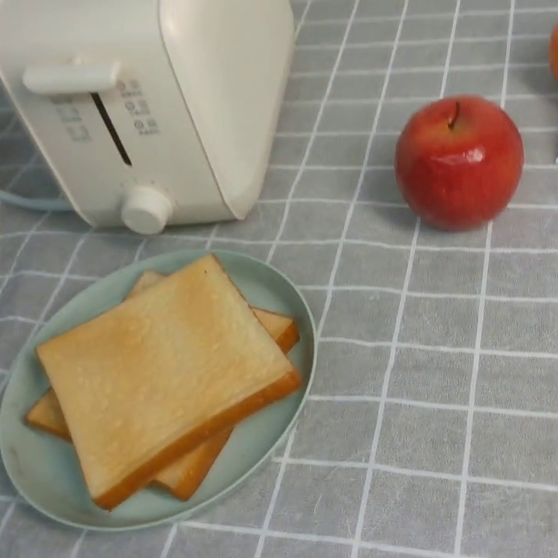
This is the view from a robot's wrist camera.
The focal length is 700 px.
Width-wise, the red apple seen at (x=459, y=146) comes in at 0.079 metres.
